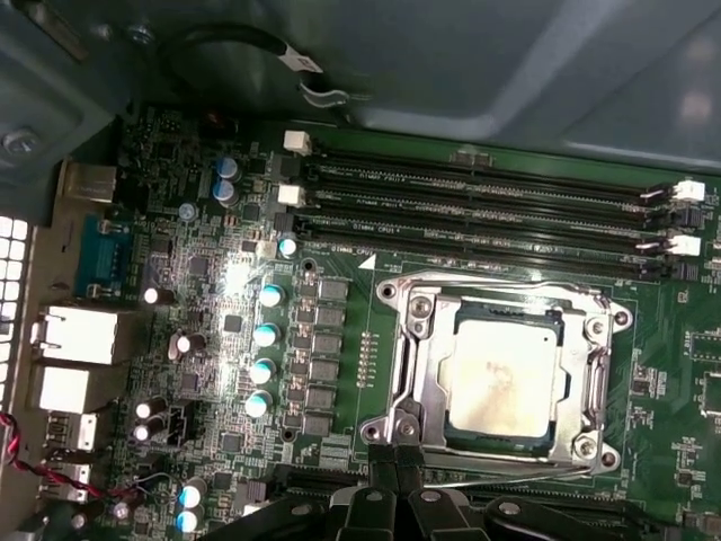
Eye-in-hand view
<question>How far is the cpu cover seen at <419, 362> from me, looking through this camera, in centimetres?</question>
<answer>Maybe 17.0 cm.</answer>
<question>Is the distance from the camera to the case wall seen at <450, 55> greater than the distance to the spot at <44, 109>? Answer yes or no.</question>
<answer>Yes.</answer>
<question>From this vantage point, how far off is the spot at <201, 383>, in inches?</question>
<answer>Somewhere near 6.8 in.</answer>
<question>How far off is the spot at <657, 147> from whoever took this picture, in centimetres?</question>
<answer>I'd estimate 16.6 cm.</answer>
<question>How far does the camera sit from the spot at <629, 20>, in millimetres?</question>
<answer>Roughly 100 mm from the viewpoint.</answer>
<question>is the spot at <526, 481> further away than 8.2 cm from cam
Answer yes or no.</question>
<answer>Yes.</answer>
